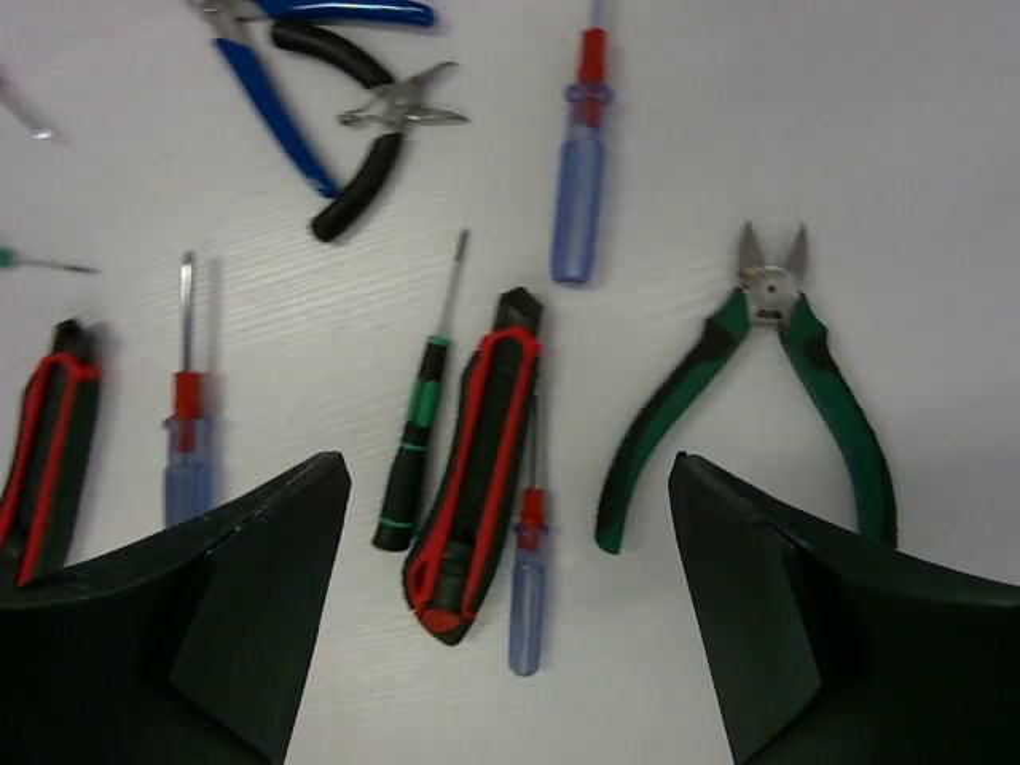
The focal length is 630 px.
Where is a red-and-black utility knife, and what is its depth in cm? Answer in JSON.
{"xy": [451, 564], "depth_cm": 27.1}
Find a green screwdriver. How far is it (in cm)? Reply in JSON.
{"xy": [399, 517], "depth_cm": 27.7}
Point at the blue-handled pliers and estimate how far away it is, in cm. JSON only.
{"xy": [284, 131], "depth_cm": 27.7}
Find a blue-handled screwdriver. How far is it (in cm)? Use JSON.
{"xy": [188, 474], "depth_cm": 29.1}
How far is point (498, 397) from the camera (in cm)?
26.5
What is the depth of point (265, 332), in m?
0.294
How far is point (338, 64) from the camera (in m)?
0.274
